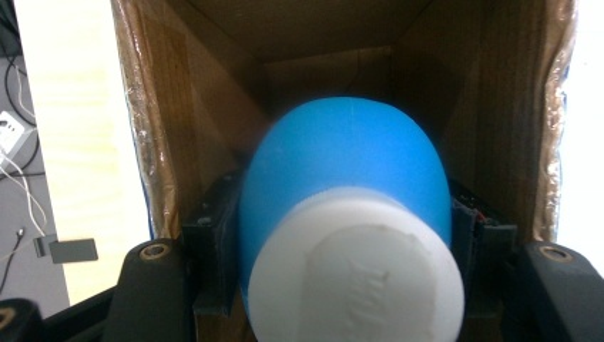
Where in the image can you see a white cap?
[346,207]

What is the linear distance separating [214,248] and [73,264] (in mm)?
306

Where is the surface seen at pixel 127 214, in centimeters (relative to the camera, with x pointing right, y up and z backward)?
(-15.6, -3.8, -27.5)

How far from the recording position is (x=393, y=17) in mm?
149

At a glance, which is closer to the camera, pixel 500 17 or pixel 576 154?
pixel 500 17

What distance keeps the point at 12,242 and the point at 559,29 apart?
56.24 inches

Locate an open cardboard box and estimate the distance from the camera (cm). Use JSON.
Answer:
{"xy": [177, 121], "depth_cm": 8.8}

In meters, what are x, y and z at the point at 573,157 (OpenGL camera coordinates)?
(0.199, 0.010, -0.225)

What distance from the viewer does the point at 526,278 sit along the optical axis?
61 millimetres

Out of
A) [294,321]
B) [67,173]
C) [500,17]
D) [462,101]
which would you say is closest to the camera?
[294,321]

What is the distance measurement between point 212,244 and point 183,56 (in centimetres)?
6.1

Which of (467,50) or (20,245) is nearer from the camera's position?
(467,50)

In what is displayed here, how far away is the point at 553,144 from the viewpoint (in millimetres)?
67

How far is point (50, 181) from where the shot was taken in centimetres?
28.0

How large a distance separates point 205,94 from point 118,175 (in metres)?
0.21

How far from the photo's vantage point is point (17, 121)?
950mm

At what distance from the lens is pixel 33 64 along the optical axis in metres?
0.27

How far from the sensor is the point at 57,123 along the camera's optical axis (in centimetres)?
27.0

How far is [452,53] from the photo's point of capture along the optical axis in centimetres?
10.4
